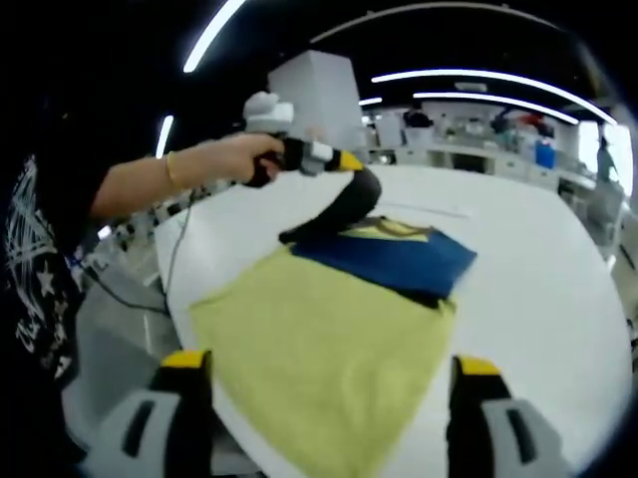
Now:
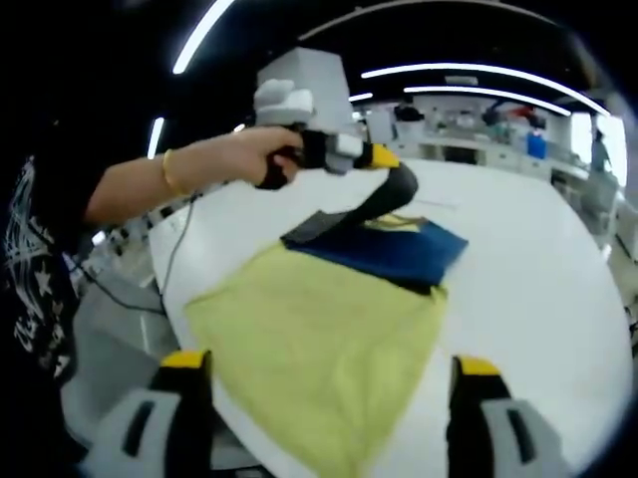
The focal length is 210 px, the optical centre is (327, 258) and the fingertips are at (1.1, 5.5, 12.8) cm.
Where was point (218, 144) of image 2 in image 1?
[217, 147]
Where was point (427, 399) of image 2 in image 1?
[432, 411]
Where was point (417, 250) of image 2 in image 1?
[424, 261]
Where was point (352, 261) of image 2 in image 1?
[358, 270]
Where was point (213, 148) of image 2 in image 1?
[212, 150]
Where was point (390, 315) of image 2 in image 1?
[396, 326]
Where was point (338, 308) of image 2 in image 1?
[343, 317]
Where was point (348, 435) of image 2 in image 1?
[351, 444]
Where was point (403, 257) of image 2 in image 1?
[410, 267]
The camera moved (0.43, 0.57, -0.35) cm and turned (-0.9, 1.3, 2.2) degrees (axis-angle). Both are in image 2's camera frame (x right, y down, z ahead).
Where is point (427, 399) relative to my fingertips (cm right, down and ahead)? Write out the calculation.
Match in image 1: (432, 411)
Lens distortion: too large to triangulate
Depth ≈ 13.8 cm
Right of the camera ≈ 8.8 cm
Down from the camera ≈ 12.5 cm
From the fingertips = (right, down, depth) − fingertips = (8.8, 12.5, 13.8) − (1.1, 5.5, 12.8) = (7.7, 7.0, 1.0) cm
Between the fingers? no
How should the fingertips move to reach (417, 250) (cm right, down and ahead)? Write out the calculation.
Match in image 1: (424, 261)
Lens distortion: small
With the camera's turn undone = (424, 261) rotated by (0.9, -1.3, -2.2) degrees = (418, 254)
Parallax in y = 254 − 250 = 4 px, too small to triangulate
Depth ≈ 30.7 cm
Right of the camera ≈ 14.0 cm
Down from the camera ≈ -1.2 cm
From the fingertips = (right, down, depth) − fingertips = (14.0, -1.2, 30.7) − (1.1, 5.5, 12.8) = (12.9, -6.7, 17.9) cm
Between the fingers? no
